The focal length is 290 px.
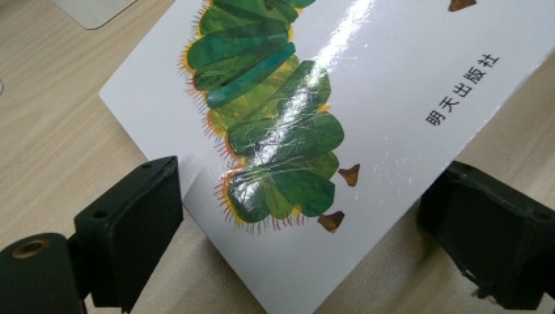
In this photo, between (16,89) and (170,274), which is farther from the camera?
(16,89)

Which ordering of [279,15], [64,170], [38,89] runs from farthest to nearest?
[38,89], [64,170], [279,15]

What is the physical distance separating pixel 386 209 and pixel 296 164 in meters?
0.03

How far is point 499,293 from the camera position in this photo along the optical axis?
2.48 inches

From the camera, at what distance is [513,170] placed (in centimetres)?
10.2

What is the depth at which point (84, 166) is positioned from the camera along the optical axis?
134 mm

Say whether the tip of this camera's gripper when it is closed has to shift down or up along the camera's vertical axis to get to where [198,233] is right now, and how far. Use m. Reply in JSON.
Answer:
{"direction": "down", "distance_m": 0.023}

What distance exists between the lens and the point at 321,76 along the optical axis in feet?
0.28

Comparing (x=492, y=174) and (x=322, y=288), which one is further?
(x=492, y=174)

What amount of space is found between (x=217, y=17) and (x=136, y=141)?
0.06 metres

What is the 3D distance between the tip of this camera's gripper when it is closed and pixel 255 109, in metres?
0.04

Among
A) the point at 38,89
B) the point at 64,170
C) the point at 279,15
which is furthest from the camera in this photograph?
the point at 38,89

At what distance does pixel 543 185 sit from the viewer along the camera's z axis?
0.323 feet

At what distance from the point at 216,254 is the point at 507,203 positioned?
0.09 meters

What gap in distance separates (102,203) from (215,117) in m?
0.04

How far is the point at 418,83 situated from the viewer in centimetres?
7.4

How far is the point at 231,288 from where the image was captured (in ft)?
0.33

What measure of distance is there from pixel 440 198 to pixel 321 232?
0.04m

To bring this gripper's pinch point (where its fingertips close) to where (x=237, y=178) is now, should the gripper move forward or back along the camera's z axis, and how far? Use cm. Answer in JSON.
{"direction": "back", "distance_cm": 2.6}

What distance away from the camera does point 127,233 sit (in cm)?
6.3

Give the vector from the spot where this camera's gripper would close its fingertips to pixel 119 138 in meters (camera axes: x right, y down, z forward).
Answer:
(-0.087, -0.017, 0.025)

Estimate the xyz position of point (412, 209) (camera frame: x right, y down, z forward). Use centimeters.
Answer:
(4.9, 1.9, 10.2)

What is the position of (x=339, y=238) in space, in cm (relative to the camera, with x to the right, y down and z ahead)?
(1.6, 2.1, 7.4)

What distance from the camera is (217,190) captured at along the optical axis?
8.9 centimetres

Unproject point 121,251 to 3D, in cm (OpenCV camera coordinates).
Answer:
(-3.3, 2.0, 6.0)

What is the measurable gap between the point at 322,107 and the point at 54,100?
158 mm

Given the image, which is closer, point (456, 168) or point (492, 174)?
point (456, 168)
